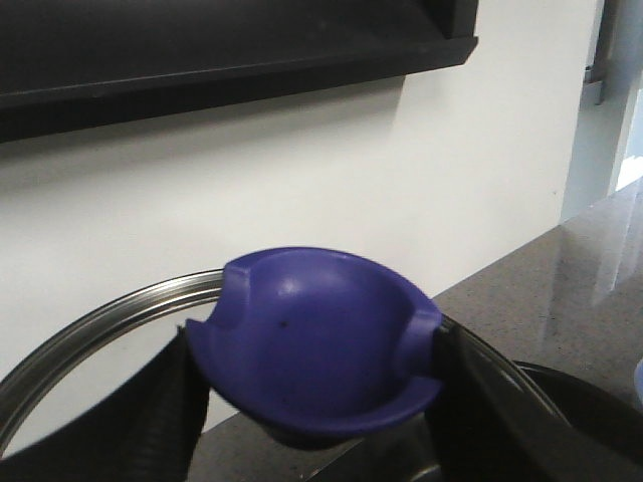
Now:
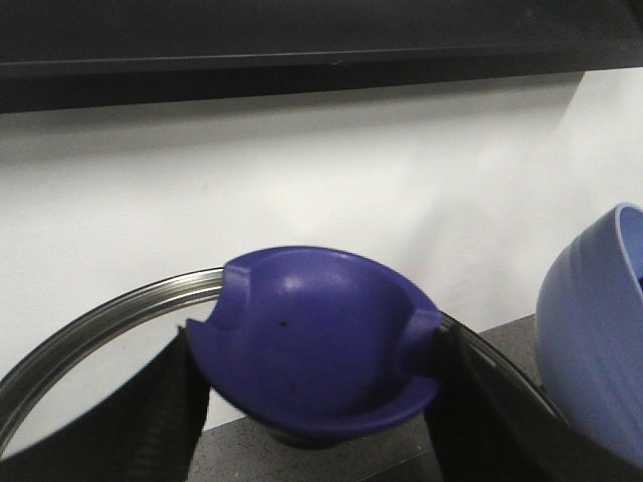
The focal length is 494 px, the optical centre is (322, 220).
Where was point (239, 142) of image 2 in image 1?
[22, 193]
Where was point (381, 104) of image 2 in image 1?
[195, 131]
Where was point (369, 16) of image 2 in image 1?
[138, 40]
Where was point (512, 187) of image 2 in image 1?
[358, 196]
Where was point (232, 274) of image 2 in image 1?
moved
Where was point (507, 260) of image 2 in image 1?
hidden
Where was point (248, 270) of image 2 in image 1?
moved
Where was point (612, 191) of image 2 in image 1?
[456, 185]
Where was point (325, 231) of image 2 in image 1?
[158, 274]
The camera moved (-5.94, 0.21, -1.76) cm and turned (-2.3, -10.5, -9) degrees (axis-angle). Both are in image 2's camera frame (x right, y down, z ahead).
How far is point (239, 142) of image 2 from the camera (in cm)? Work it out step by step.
Same point in image 1: (22, 193)
Lens distortion: small
Corrected for the turn = (22, 193) rotated by (2.3, 10.5, 9) degrees = (142, 140)
Disparity in x = 142 - 239 = -97 px
Pixels from centre = 142 - 322 = -180 px
Depth = (focal length × move right - pixels from centre × move ahead) / disparity = (494 × (-5.94) - (-180) × (-1.76)) / (-97) = (-2934.36 - 316.8) / (-97) = -3251.16 / (-97) = 33.5 cm
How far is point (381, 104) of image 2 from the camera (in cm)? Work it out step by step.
Same point in image 1: (195, 131)
Lens distortion: small
Corrected for the turn = (195, 131) rotated by (2.3, 10.5, 9) degrees = (304, 102)
Disparity in x = 304 - 381 = -77 px
Pixels from centre = 304 - 322 = -18 px
Depth = (focal length × move right - pixels from centre × move ahead) / disparity = (494 × (-5.94) - (-18) × (-1.76)) / (-77) = (-2934.36 - 31.68) / (-77) = -2966.04 / (-77) = 38.5 cm
